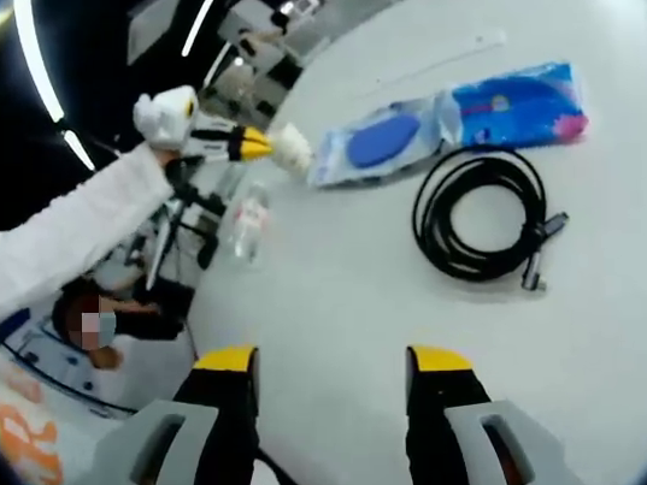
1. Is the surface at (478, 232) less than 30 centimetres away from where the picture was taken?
Yes.
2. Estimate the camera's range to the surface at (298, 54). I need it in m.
2.02 metres.
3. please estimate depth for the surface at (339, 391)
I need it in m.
0.20 metres.
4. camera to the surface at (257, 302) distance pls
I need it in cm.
37 centimetres.
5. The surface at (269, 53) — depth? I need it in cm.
248 centimetres.
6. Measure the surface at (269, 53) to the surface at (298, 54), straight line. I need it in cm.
79 centimetres.
